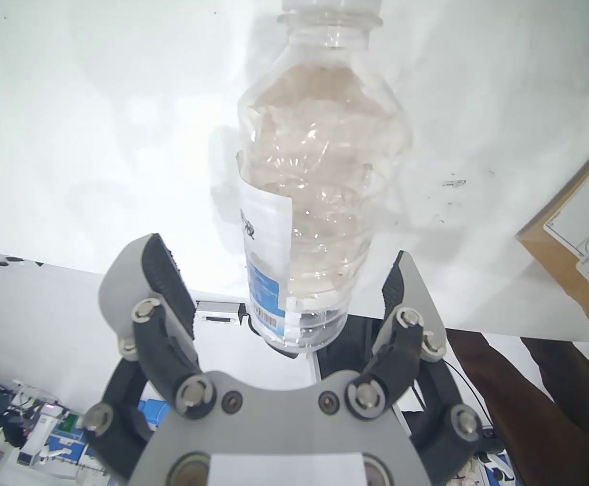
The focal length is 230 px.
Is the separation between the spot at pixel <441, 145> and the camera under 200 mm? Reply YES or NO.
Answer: YES
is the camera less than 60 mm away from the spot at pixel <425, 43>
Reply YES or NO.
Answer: NO
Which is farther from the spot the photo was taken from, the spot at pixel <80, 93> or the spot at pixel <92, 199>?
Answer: the spot at pixel <92, 199>
